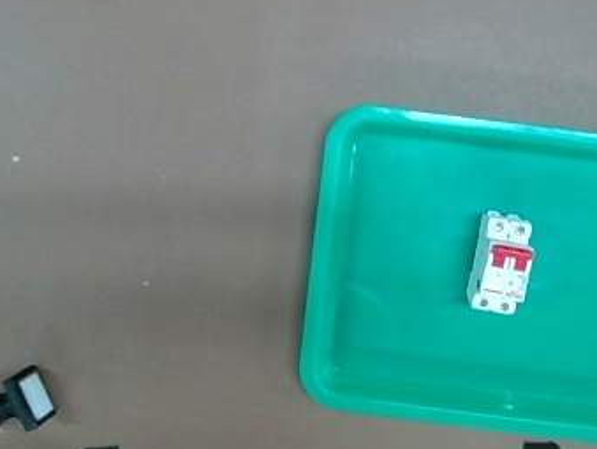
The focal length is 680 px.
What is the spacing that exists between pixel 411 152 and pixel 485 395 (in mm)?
226

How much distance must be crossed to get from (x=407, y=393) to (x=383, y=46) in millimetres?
303

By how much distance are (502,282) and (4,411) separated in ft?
1.497

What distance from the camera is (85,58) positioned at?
608mm

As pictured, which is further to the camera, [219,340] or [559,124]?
[219,340]

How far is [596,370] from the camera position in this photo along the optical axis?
1.931 ft

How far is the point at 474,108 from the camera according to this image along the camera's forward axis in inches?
22.44

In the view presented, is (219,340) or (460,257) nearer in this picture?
(460,257)

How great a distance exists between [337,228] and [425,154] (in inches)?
3.91

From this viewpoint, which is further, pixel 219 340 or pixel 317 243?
pixel 219 340

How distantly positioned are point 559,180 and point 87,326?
0.442 metres

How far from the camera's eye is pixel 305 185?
599mm

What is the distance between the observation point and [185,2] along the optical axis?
1.933 ft

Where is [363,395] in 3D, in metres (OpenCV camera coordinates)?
(0.058, 0.149, 0.597)

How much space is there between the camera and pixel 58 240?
63.5cm

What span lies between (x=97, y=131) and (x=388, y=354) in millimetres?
325

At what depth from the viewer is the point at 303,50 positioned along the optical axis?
0.582m

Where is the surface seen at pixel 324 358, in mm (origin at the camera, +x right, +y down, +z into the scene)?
(24, 118, 605)

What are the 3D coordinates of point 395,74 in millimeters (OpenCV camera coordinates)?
(83, -128, 575)

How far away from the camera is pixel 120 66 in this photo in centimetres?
60.5

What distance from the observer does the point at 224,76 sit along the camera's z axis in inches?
23.40
